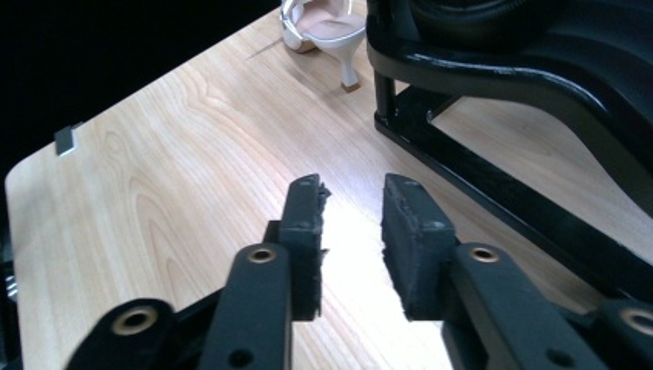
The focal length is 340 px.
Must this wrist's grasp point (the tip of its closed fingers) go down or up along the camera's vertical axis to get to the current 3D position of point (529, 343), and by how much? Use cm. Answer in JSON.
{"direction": "down", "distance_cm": 1.7}

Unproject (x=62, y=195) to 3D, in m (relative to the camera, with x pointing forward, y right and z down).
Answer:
(0.353, -0.280, 0.011)

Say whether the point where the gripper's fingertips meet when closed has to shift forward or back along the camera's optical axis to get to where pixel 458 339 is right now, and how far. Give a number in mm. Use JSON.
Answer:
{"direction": "back", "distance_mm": 43}

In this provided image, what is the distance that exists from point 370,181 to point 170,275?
0.181 meters

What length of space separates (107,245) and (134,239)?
1.11 inches

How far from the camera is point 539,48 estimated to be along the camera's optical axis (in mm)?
170

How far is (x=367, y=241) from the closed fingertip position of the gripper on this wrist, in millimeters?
145

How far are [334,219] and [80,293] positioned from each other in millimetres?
223

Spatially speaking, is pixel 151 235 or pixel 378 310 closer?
pixel 378 310

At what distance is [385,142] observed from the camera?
30.0cm

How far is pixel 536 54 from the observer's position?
0.166 metres

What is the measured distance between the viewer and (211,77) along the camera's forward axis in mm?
415

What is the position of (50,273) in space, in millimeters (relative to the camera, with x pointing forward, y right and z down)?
(298, -247, 80)

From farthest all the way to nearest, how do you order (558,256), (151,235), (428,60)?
(151,235) > (558,256) > (428,60)

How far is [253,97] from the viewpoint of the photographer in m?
0.376

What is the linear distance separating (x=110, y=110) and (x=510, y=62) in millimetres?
448

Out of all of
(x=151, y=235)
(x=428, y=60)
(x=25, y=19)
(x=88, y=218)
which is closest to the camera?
(x=428, y=60)

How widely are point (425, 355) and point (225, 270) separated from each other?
156mm

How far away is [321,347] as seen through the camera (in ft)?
0.711

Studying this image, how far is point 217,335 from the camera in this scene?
1.95 inches

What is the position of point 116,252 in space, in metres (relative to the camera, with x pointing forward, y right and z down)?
(0.296, -0.186, 0.060)

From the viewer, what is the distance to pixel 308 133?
1.071ft

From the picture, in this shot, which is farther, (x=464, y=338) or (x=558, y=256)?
(x=558, y=256)

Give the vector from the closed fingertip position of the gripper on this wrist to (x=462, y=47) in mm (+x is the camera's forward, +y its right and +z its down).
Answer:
(64, 64, -79)

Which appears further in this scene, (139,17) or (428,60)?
(139,17)

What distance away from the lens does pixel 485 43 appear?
17.0cm
